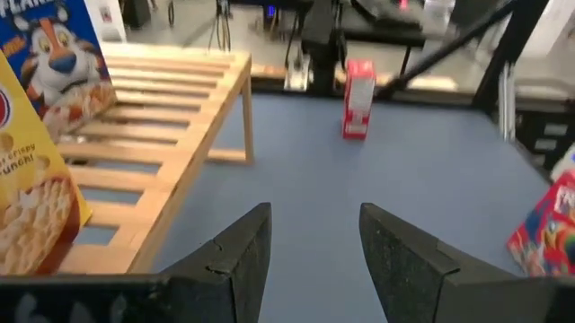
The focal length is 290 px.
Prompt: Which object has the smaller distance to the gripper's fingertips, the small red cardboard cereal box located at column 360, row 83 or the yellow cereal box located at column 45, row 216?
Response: The yellow cereal box.

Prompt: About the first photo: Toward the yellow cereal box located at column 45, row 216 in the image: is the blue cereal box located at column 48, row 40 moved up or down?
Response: Down.

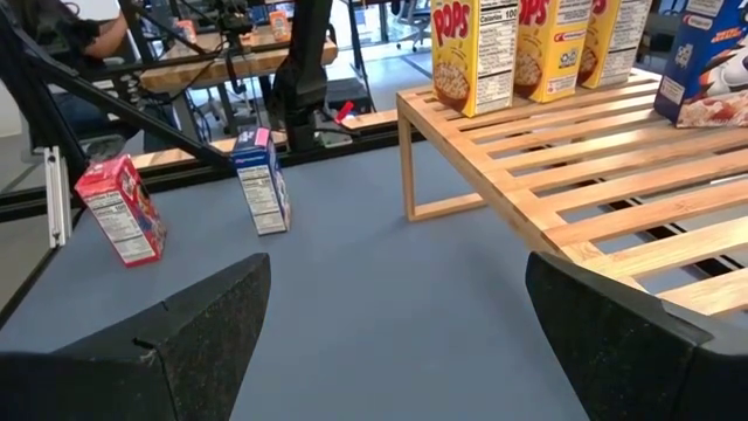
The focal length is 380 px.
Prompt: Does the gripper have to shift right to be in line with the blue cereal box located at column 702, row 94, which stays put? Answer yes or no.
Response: Yes.

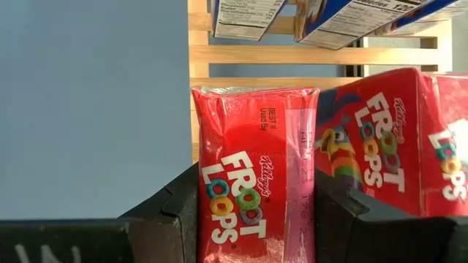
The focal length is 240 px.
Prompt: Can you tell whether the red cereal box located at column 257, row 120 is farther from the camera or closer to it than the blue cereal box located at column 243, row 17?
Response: Closer.

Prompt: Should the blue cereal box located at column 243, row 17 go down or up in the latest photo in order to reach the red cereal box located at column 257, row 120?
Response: Down.

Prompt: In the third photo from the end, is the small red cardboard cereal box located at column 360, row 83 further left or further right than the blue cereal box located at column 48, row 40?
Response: Right.

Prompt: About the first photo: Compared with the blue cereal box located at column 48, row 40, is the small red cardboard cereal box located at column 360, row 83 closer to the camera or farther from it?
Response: Farther.

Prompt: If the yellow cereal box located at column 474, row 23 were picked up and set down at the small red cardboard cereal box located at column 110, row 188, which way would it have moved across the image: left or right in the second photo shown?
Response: Left.

